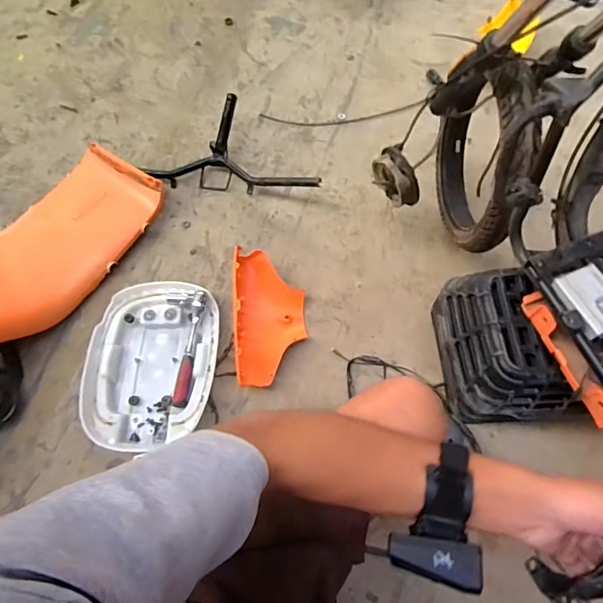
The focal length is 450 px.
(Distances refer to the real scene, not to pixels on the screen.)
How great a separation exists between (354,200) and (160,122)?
0.593 m

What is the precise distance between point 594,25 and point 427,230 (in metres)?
0.491

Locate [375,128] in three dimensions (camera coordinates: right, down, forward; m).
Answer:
(0.201, -0.471, 1.219)

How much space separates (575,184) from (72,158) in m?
1.163

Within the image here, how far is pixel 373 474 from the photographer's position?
0.354 m

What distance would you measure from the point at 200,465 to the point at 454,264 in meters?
0.844

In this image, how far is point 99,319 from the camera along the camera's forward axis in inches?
38.27

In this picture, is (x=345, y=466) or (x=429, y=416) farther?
(x=429, y=416)

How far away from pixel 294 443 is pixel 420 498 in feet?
0.351

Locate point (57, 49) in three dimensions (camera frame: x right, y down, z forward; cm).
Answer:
(-73.4, -75.8, 135.1)

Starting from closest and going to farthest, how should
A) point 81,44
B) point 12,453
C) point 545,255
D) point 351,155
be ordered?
point 545,255 < point 12,453 < point 351,155 < point 81,44

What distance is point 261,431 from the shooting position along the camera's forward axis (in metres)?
0.353

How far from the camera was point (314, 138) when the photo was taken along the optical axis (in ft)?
3.965

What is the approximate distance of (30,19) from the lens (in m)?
1.393

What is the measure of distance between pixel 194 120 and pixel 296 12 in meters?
0.533

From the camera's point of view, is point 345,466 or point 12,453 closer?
point 345,466

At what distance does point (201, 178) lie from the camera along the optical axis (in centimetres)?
115.4

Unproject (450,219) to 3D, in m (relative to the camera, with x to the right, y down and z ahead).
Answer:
(0.333, -0.183, 1.001)

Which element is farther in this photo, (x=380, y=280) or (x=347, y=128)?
(x=347, y=128)

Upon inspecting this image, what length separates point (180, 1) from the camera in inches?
57.25

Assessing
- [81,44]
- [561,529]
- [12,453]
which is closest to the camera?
[561,529]

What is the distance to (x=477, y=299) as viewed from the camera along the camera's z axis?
0.756 metres

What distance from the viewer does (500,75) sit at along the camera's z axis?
2.378 ft
